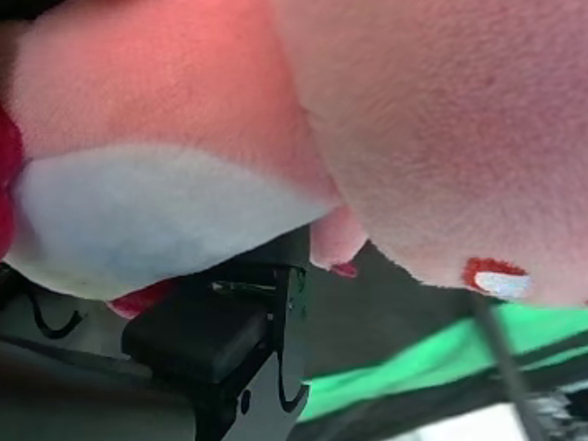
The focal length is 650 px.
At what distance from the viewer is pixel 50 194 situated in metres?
0.086

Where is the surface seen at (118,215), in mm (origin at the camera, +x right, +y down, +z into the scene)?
(-24, -1, 86)

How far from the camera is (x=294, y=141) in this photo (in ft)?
0.259

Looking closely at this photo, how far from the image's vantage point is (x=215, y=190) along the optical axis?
8.2 cm

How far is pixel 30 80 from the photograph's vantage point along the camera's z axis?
0.272 ft

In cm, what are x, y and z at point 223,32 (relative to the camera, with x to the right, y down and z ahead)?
(-0.8, -2.2, 7.5)

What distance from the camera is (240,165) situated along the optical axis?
3.13 inches

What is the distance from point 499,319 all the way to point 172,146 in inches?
28.78

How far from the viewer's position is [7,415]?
0.196 feet

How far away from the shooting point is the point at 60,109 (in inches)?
3.22

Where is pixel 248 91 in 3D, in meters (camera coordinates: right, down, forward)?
(-0.005, -0.015, 0.077)

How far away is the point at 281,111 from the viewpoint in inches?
3.04

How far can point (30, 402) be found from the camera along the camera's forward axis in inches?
2.47
